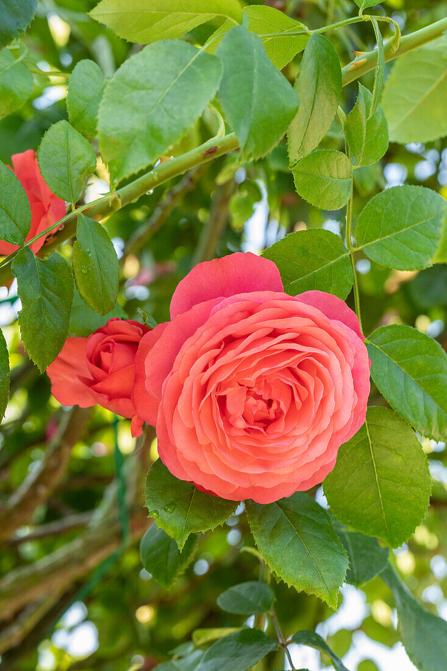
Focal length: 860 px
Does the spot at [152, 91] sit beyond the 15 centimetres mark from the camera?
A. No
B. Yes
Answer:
B
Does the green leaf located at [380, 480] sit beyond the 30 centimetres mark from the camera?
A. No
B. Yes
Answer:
B
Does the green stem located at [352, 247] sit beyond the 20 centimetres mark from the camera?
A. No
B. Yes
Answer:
B
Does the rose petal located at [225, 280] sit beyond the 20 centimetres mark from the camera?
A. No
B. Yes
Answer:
B
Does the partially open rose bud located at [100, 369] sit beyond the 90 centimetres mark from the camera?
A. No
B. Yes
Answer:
A
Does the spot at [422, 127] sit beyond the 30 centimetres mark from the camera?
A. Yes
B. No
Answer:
A
